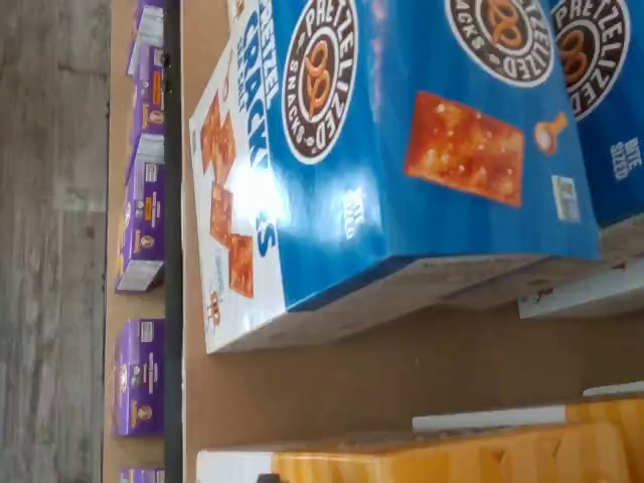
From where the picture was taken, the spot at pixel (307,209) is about 7.9 in away.
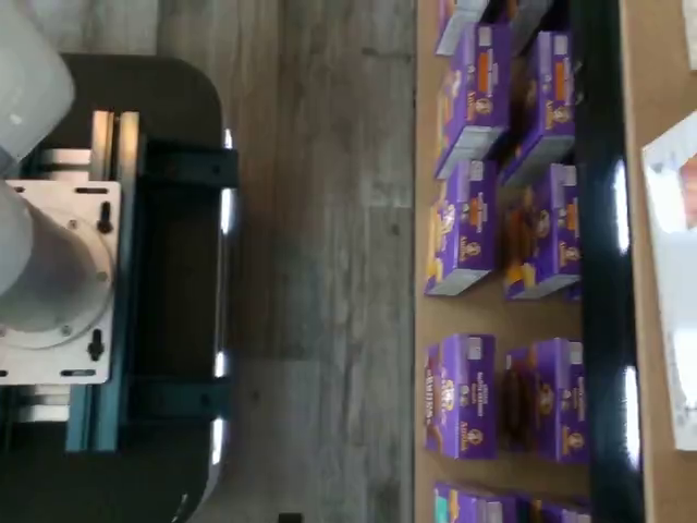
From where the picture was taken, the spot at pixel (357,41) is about 44.4 in away.
